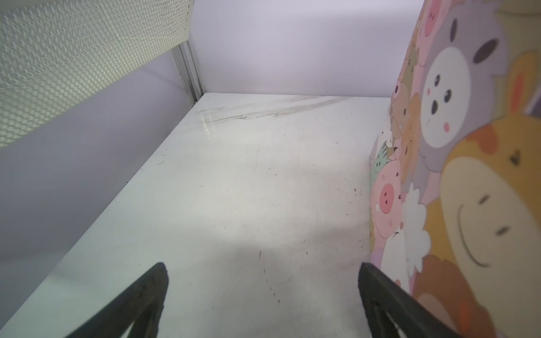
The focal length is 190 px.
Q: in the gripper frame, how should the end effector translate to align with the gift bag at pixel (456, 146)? 7.6 cm right, then 6.0 cm up
